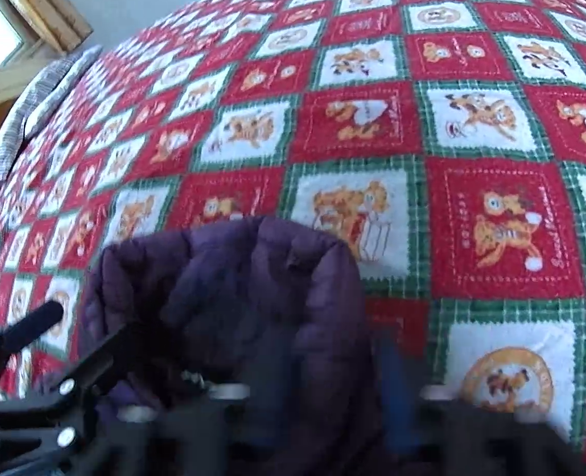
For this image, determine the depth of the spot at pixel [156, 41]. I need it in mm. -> About 627 millimetres from the camera.
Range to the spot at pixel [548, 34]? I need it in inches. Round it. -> 8 inches, roughly.
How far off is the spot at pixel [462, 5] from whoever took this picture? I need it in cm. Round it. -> Approximately 28 centimetres.
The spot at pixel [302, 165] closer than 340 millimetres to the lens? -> yes
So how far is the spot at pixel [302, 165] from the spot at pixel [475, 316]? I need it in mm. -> It's about 152 millimetres.
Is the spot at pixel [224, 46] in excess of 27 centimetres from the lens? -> yes
